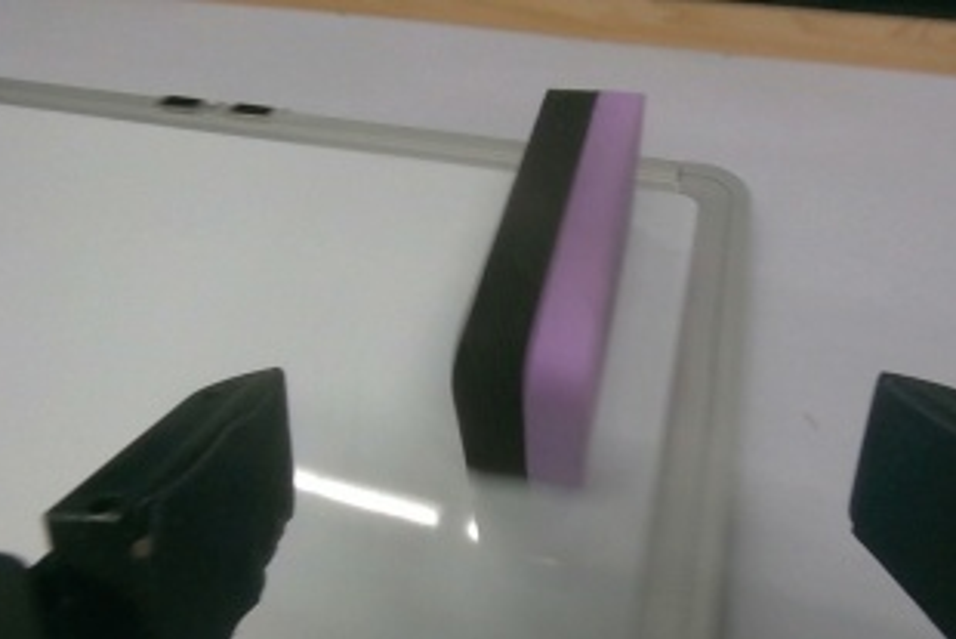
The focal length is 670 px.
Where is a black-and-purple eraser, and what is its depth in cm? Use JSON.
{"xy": [553, 279], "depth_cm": 14.4}
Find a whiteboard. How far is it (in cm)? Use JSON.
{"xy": [161, 263], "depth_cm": 22.7}
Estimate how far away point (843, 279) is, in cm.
22.0
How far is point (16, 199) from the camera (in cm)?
25.3
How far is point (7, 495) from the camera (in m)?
0.18
